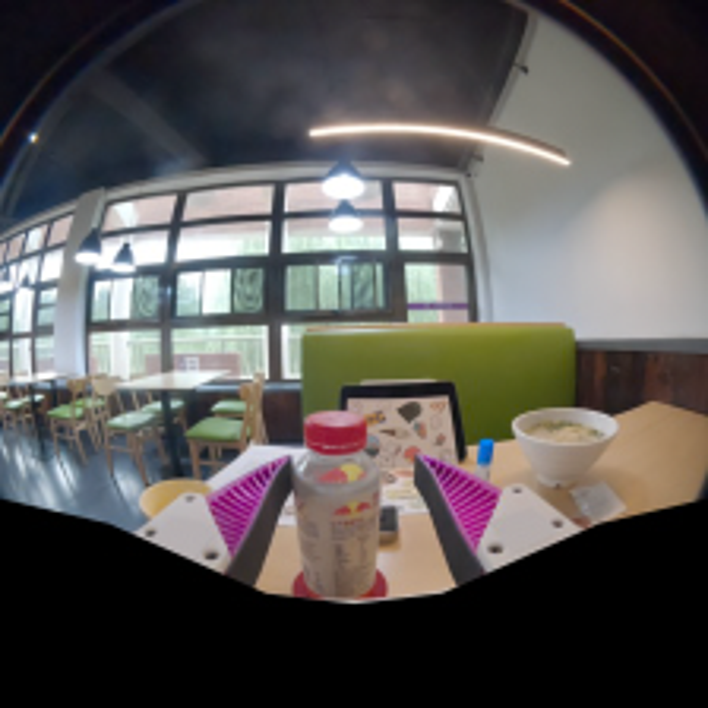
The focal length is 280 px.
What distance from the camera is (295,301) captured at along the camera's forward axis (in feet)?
9.490

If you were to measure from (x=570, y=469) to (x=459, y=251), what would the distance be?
3129 mm

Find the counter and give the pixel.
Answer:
(649, 469)

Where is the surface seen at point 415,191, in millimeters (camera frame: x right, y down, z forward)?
(725, -1953, 2881)

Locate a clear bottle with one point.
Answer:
(336, 507)

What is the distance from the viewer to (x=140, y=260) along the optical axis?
2512mm

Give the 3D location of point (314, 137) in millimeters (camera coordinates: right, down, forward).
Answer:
(-457, -2380, 2331)

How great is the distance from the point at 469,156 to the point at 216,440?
367.7 centimetres

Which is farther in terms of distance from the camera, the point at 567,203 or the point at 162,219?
the point at 162,219

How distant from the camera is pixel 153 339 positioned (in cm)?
262.9

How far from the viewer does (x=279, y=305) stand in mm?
2881

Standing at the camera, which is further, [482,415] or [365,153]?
[365,153]

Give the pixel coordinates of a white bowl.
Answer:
[567, 444]

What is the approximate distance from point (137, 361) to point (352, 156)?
361.7 cm

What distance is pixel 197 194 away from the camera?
8.609 ft

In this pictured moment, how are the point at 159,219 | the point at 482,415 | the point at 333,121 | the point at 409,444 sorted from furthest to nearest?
the point at 159,219, the point at 333,121, the point at 482,415, the point at 409,444

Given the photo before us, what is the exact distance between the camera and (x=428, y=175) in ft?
9.022

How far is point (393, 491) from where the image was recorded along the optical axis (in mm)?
395

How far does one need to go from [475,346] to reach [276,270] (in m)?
2.421

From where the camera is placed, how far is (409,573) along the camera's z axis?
8.26 inches
